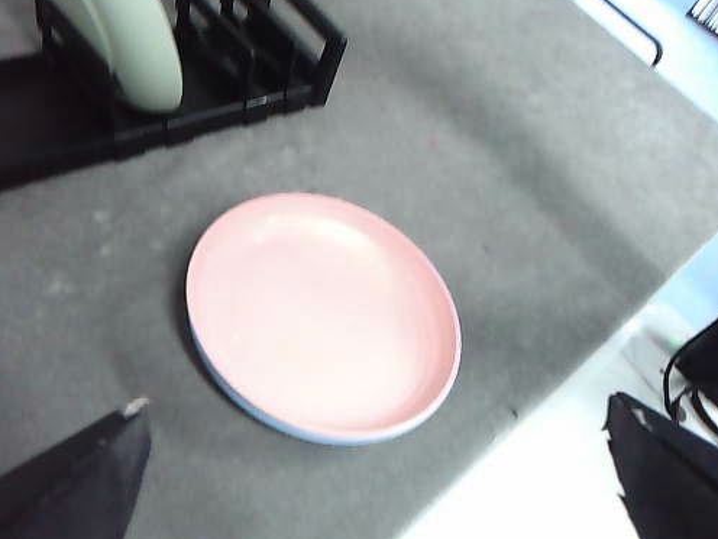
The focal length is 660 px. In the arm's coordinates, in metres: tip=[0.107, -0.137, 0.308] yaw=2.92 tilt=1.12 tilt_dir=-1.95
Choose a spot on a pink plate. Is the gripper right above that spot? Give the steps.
Pink plate: at (317, 310)
Going straight down, the gripper lands: below the image
Gap right in the image: about 0.040 m
Gap up in the image: about 0.239 m
Image right, in the arm's axes = (cos(yaw), sin(yaw)) = (cos(2.92), sin(2.92)) = (-0.976, 0.220)
Image up, in the arm's axes = (-sin(yaw), cos(yaw)) = (-0.220, -0.976)
Move = gap right * image right + gap up * image up = 0.040 * (-0.976, 0.220) + 0.239 * (-0.220, -0.976) = (-0.092, -0.224) m
Goal = tip + move = (0.107, -0.137) + (-0.092, -0.224) = (0.015, -0.361) m
Length of the move = sqrt((-0.092)^2 + (-0.224)^2) = 0.242 m
Lined up (within 0.02 m)? 0.242 >= 0.02, so no
